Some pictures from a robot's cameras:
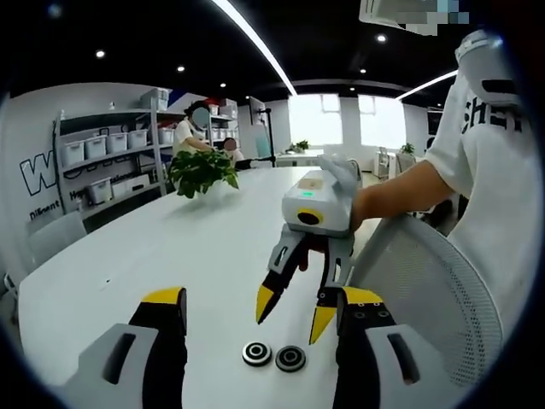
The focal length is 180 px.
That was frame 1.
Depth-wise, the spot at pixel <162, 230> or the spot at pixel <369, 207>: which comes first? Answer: The spot at pixel <369, 207>
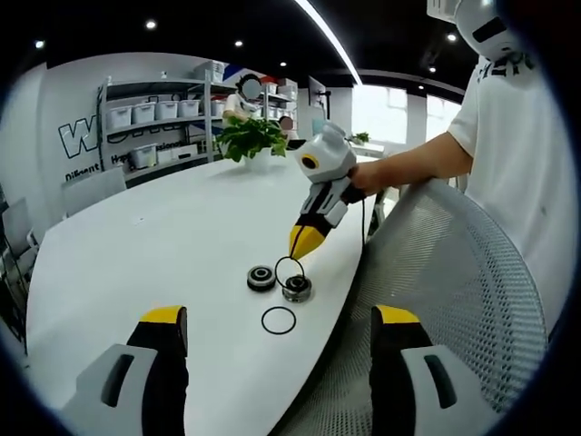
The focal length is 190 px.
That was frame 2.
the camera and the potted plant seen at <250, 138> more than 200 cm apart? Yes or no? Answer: No
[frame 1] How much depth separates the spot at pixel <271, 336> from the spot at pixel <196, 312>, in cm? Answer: 4.6 cm
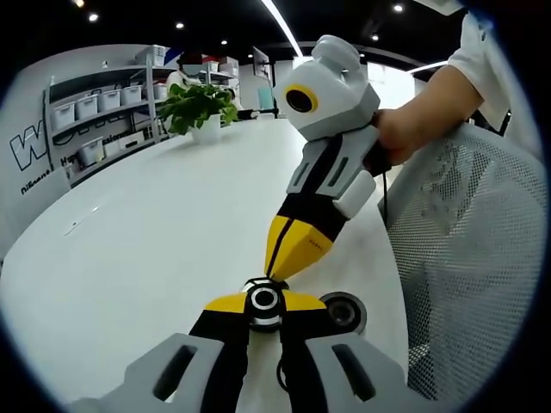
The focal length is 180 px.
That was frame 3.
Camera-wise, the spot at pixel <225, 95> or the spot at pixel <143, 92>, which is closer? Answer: The spot at pixel <225, 95>
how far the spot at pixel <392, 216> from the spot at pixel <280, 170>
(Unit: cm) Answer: 24.7 cm
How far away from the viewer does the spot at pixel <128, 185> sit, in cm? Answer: 39.3 cm
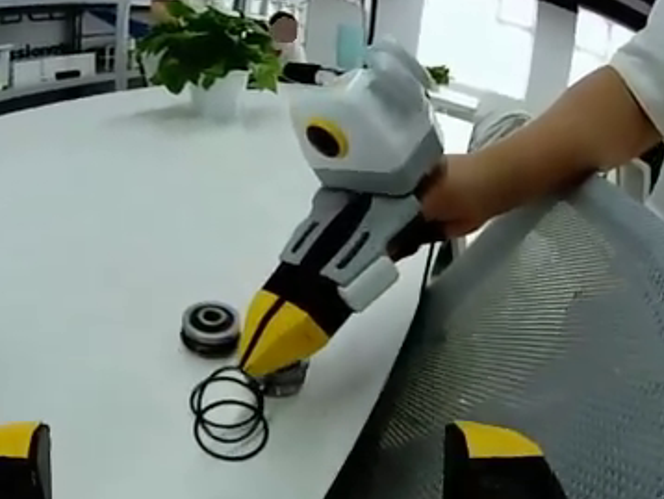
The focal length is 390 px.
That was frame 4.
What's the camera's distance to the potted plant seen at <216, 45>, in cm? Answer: 79.4 cm
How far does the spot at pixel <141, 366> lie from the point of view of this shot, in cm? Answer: 23.4 cm
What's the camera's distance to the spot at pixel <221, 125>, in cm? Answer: 85.6 cm
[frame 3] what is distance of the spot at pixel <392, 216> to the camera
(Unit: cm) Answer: 24.2 cm
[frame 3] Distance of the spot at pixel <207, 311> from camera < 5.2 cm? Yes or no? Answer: No
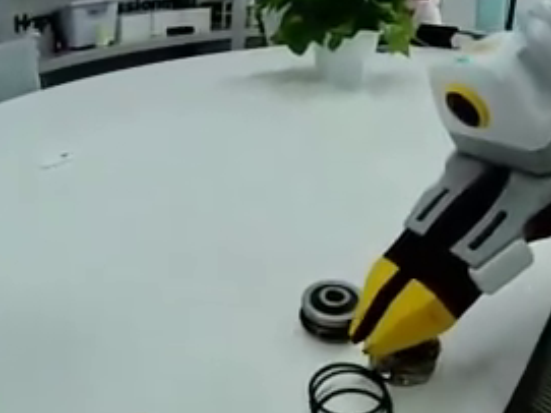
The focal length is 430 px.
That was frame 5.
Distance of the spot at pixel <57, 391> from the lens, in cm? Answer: 22.6 cm
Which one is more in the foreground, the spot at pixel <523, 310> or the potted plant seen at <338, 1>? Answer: The spot at pixel <523, 310>
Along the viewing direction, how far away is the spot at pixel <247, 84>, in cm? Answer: 92.6 cm
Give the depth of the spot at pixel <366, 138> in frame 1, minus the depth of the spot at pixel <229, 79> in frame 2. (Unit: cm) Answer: 203.5 cm
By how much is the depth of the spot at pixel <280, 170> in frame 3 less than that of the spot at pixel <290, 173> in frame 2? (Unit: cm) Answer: 56.2 cm
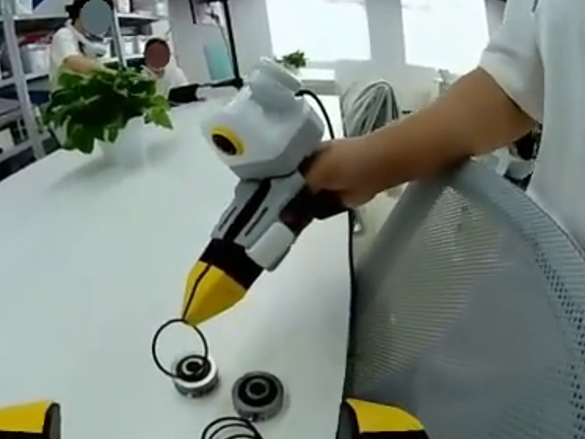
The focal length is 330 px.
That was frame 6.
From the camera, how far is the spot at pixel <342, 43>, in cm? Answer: 517.5 cm
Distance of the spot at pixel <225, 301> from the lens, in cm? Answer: 22.4 cm
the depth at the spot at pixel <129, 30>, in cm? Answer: 367.4 cm
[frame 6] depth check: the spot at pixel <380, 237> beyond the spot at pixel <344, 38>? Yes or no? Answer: No
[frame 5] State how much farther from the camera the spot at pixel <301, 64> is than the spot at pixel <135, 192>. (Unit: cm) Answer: 72.7 cm
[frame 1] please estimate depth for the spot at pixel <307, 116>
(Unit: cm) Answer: 534.3 cm
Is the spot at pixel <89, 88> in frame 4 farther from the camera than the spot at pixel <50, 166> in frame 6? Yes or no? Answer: Yes
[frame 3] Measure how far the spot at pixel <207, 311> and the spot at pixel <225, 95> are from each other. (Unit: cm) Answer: 81.3 cm
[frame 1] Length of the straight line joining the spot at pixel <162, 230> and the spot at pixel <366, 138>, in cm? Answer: 604.0 cm
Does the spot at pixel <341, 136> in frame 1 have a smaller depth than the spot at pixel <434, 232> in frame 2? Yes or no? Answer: No
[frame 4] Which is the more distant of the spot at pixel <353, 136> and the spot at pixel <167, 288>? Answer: The spot at pixel <167, 288>
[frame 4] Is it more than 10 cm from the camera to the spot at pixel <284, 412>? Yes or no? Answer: Yes
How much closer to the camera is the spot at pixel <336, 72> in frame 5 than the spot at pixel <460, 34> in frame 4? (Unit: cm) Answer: 400.8 cm
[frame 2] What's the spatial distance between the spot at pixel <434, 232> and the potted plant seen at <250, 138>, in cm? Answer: 87.2 cm
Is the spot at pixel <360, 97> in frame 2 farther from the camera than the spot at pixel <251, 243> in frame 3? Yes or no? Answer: Yes
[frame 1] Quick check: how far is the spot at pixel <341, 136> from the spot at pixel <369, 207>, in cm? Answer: 581.9 cm
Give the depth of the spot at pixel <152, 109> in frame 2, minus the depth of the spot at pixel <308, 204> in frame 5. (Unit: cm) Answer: 109.5 cm
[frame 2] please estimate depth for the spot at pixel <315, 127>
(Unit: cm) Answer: 208.7 cm
